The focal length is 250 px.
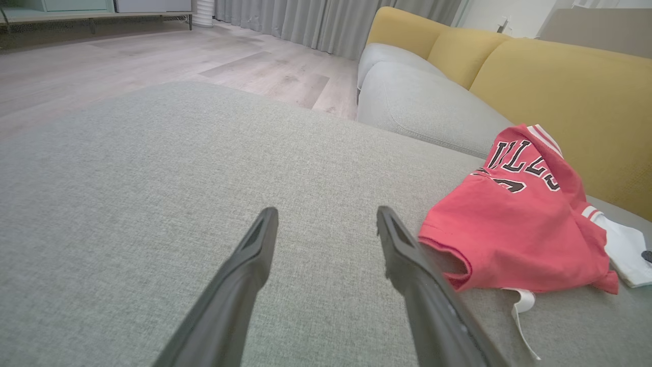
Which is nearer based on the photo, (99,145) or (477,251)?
(477,251)

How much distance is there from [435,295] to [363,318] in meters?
0.11

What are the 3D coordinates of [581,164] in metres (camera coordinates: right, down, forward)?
(0.723, -0.085, 0.672)

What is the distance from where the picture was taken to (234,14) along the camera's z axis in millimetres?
3202

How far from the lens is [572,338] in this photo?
180 mm

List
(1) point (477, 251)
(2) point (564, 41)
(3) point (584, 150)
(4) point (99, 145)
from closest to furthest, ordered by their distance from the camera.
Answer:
(1) point (477, 251), (4) point (99, 145), (3) point (584, 150), (2) point (564, 41)

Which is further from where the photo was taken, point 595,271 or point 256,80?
point 256,80

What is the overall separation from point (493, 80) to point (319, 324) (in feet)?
5.03

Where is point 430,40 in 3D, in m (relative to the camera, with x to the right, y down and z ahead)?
(0.993, -1.482, 2.343)

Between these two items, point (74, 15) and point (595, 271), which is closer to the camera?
point (595, 271)

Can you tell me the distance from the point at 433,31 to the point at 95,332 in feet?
9.65

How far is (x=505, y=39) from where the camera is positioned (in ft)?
4.36

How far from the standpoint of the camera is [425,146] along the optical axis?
40.5 cm

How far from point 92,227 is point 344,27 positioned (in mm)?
3724

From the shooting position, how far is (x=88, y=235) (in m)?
0.16

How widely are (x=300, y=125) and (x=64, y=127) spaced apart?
256 mm

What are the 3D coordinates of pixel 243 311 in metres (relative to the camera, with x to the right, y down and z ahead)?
(-0.023, 0.032, 0.068)

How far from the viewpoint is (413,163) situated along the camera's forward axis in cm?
32.9

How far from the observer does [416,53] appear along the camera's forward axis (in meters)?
2.42

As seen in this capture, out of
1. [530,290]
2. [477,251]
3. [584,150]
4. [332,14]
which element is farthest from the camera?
[332,14]

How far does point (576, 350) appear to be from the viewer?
6.81 inches

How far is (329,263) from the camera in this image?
18.1 centimetres

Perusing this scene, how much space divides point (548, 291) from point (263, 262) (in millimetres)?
253
